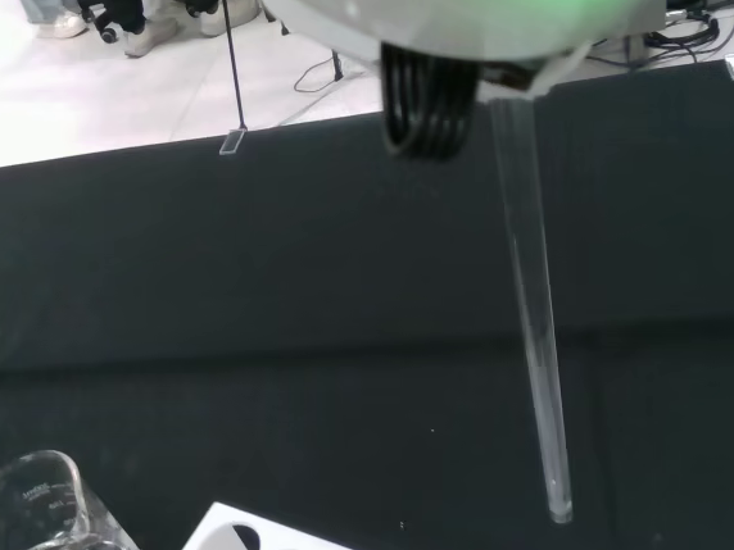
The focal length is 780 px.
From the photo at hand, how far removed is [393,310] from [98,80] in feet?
8.593

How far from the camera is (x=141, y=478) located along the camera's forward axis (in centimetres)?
52.2

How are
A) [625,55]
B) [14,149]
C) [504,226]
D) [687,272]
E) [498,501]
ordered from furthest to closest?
1. [14,149]
2. [625,55]
3. [504,226]
4. [687,272]
5. [498,501]

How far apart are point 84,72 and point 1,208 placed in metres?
2.338

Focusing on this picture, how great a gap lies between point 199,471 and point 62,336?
0.215m

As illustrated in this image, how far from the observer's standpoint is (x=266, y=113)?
2.393m

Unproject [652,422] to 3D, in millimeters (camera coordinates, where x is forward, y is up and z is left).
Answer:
(464, -87, -167)

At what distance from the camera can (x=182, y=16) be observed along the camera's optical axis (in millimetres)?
3088

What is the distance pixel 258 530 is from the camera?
366mm

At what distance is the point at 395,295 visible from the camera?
59.8 cm

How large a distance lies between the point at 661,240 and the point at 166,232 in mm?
435

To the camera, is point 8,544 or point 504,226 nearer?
point 8,544

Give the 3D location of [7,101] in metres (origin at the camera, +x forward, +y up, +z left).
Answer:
(2.938, 0.648, 1.341)

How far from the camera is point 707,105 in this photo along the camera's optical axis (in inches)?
27.21

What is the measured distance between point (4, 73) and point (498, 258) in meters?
3.095

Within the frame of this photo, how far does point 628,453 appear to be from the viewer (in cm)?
45.3

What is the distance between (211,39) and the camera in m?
2.933

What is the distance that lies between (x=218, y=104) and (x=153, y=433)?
6.890 ft

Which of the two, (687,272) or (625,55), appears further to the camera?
(625,55)

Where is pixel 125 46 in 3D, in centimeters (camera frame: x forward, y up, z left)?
(296.7, 86.4, 91.2)

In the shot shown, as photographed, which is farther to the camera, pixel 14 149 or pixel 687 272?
pixel 14 149

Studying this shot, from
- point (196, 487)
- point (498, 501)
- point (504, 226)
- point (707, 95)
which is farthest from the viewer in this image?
point (707, 95)

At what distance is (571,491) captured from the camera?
0.441 m
